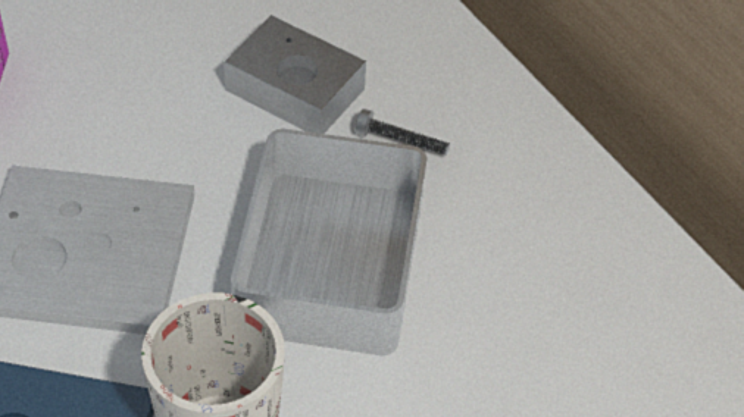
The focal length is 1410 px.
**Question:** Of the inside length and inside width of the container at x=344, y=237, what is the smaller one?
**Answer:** 10 cm

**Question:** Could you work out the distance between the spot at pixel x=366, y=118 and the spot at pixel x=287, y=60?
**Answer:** 7 cm

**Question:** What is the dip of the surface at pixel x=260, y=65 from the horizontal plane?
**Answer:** 0°

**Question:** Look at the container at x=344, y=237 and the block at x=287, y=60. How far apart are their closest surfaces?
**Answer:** 4 cm

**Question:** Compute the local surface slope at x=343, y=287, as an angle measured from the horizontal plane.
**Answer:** 0°

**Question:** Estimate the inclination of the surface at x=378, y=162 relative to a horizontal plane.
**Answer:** 90°

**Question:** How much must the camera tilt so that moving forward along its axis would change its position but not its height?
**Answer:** 51°

